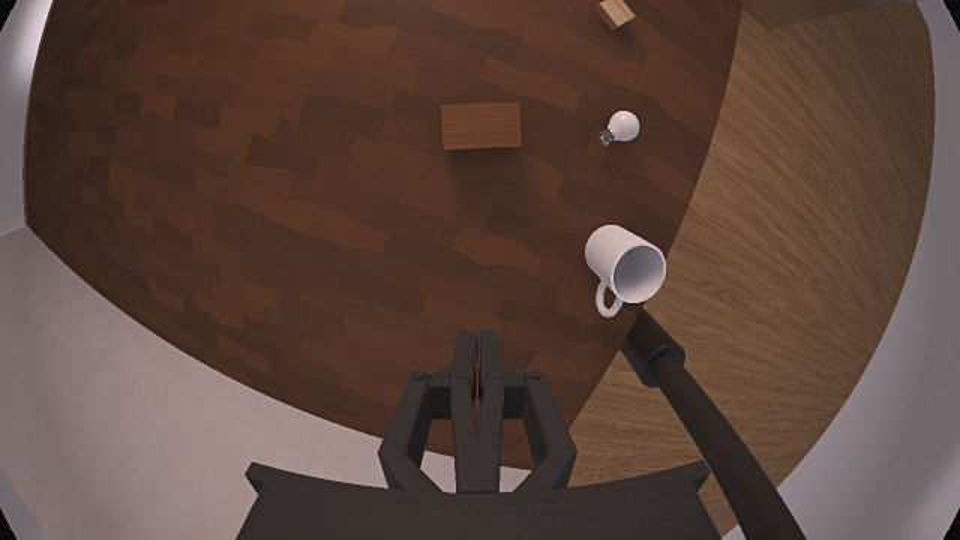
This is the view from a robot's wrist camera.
To grasp the mug, the jaws have to slide right.
With respect to the fingers, the bulb is located on the right.
The gripper's vertical error to the bulb, expressed in its own frame, is 5 inches up.
From the end effector fingertips to the block seen at <615, 12> it is 17 inches.
To center on the surface at <507, 171>, the arm must translate right.
